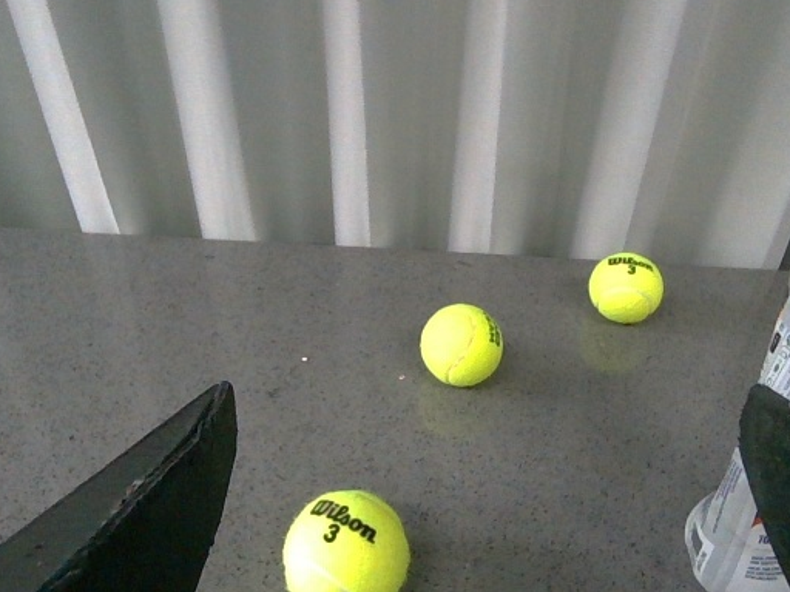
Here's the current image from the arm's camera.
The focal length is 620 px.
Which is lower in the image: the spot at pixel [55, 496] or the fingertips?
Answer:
the spot at pixel [55, 496]
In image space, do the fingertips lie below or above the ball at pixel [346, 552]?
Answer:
above
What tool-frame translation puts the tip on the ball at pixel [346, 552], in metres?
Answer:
left: 0.050 metres, down: 0.208 metres and forward: 0.124 metres
